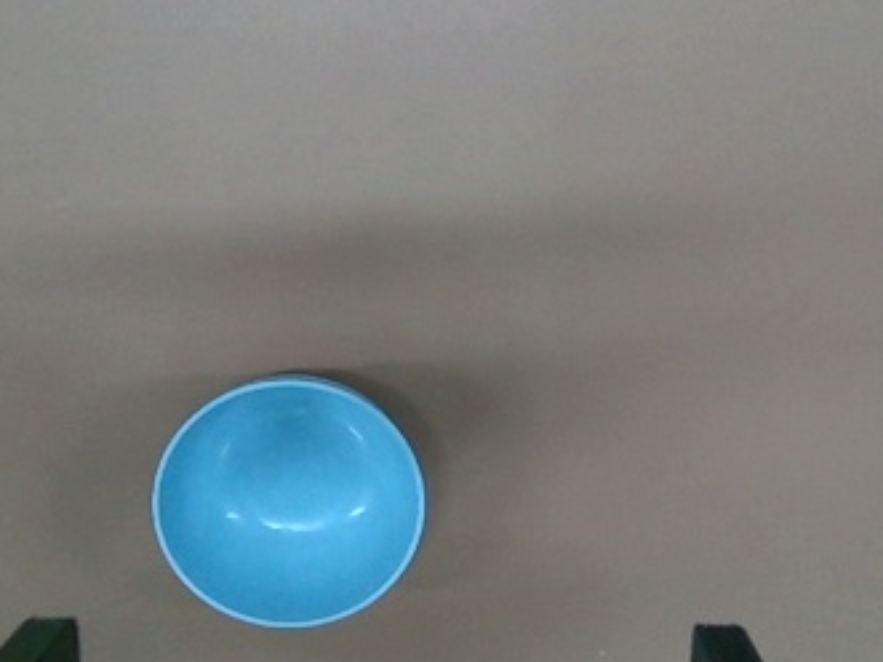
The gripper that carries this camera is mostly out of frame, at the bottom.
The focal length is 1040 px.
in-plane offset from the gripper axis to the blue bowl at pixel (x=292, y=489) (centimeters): 8 left; 10 down
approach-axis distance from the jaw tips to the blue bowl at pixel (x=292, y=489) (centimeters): 39
